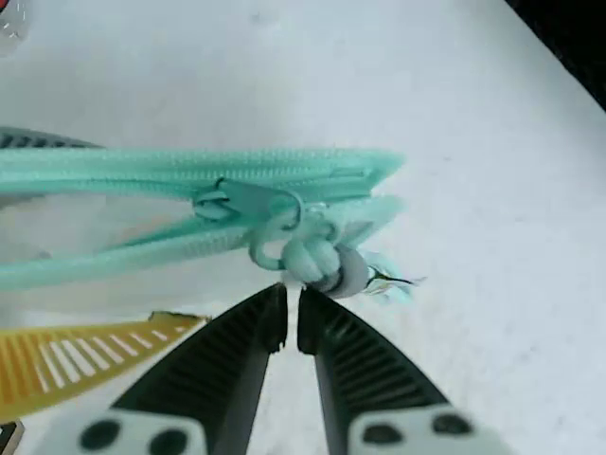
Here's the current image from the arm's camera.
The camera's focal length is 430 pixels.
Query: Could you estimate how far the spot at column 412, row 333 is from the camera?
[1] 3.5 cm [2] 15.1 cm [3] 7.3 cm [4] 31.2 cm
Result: [4]
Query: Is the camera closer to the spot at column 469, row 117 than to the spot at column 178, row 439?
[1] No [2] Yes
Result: [1]
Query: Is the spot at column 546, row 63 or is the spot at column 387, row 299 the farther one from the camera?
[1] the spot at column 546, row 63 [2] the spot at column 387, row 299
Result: [1]
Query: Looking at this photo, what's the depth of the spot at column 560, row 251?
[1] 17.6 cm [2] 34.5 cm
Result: [2]
